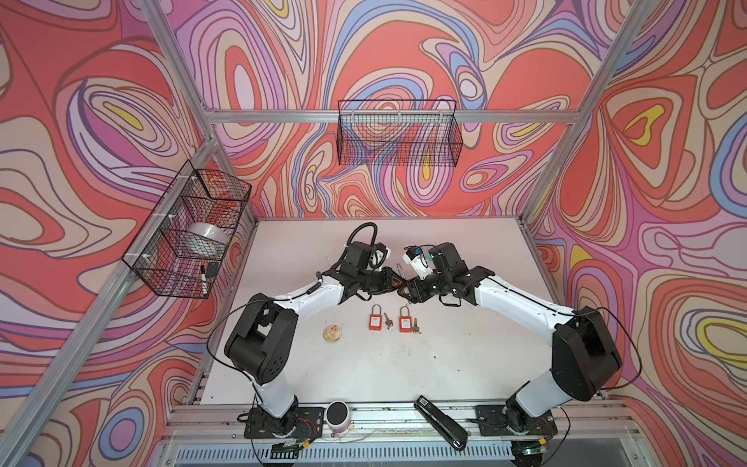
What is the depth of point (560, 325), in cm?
46.7
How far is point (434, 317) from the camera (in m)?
0.94
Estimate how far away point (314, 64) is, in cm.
83.9
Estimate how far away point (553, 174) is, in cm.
109.3
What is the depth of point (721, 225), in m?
0.56
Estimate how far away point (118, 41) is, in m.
0.63
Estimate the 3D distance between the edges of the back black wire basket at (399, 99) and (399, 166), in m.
0.24
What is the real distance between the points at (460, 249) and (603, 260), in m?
0.45
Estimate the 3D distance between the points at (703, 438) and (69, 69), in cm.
143.6
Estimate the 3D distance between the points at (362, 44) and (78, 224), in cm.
78.7
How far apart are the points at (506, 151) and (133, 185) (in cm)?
113.6
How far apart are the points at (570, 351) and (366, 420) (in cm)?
54.8
